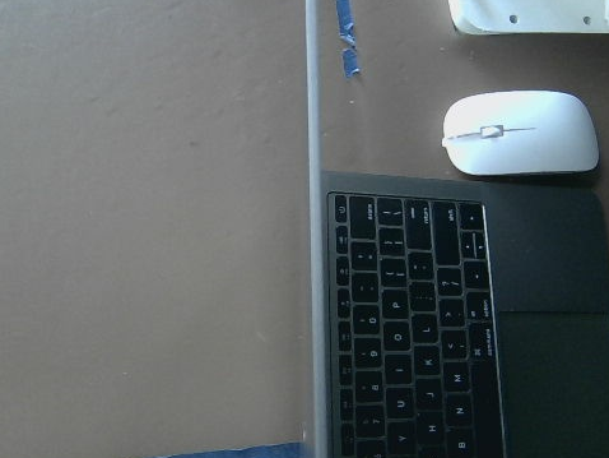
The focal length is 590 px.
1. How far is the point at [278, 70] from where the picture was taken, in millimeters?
397 mm.
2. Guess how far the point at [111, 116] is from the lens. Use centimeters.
36.8 cm.
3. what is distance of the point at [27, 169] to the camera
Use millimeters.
350 mm.
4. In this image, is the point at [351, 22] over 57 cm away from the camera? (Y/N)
N.
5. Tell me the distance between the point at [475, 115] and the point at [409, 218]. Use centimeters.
8.9 cm.
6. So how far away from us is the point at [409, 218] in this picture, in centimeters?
36.7 cm.
